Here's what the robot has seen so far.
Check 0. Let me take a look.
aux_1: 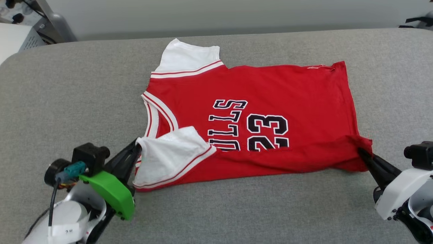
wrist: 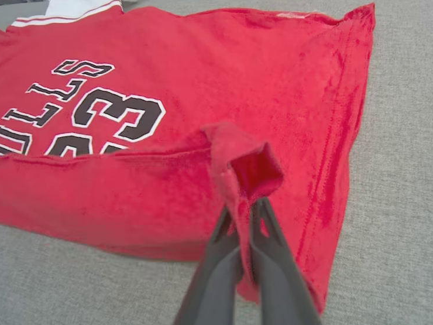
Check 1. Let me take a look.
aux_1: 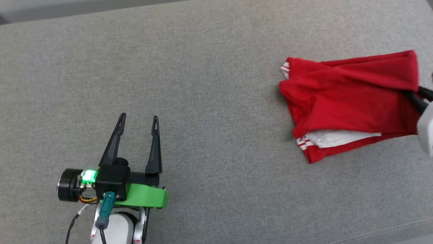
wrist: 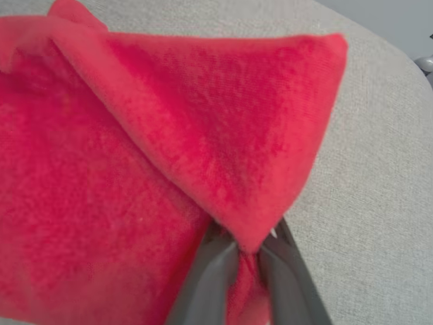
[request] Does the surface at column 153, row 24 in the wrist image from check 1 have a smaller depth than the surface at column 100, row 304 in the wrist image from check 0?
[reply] Nope
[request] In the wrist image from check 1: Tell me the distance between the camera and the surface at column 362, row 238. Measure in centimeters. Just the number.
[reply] 22.6
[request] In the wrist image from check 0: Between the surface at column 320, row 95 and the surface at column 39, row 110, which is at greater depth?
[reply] surface at column 39, row 110
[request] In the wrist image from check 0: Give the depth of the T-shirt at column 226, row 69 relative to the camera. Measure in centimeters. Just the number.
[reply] 24.3
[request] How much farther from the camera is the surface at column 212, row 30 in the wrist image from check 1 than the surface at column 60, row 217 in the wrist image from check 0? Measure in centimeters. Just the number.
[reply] 5.9
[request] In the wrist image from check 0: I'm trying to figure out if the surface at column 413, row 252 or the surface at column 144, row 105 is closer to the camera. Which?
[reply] surface at column 413, row 252
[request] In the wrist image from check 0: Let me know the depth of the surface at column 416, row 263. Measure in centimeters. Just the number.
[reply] 13.8
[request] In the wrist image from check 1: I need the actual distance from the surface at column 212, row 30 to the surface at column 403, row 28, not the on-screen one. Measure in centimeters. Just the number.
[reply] 43.9
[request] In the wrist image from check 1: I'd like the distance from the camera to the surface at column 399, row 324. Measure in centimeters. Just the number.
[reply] 21.4
